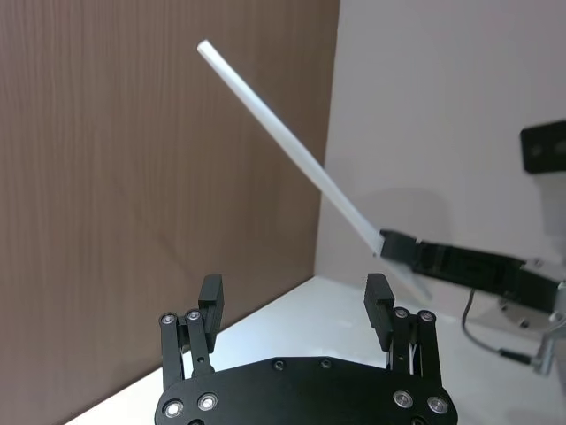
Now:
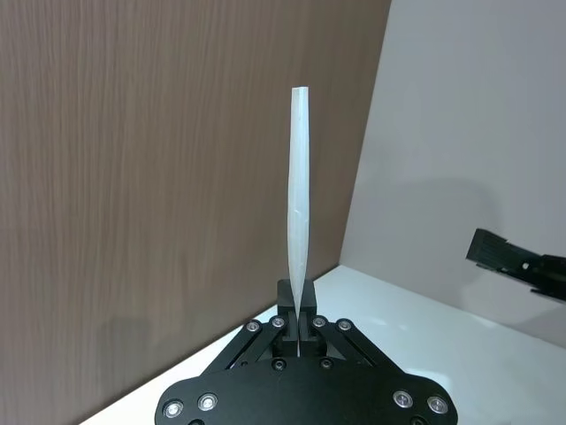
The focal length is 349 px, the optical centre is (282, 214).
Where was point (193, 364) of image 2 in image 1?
hidden
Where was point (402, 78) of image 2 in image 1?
[353, 103]
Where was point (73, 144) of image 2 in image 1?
[53, 184]
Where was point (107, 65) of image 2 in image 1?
[78, 121]
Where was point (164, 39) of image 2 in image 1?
[125, 95]
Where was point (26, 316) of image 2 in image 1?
[18, 326]
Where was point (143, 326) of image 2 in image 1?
[122, 335]
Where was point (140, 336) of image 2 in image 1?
[120, 344]
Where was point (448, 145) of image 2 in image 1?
[398, 160]
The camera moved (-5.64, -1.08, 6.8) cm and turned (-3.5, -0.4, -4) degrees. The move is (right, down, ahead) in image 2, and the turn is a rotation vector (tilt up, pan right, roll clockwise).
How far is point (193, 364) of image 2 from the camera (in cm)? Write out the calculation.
Same point in image 1: hidden, so can't triangulate
Depth ≈ 44.5 cm
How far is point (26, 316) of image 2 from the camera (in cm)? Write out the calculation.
Same point in image 1: (18, 326)
Lens distortion: small
With the camera's turn undone = (18, 326) rotated by (3.5, 0.4, 4) degrees = (20, 284)
Disparity in y = 284 - 316 = -32 px
Pixels from centre = 284 - 214 = 70 px
Depth = (focal length * move down - pixels from centre * move ahead) / disparity = (349 * (-1.08) - 70 * 6.8) / (-32) = (-376.92 - 476) / (-32) = -852.92 / (-32) = 26.7 cm
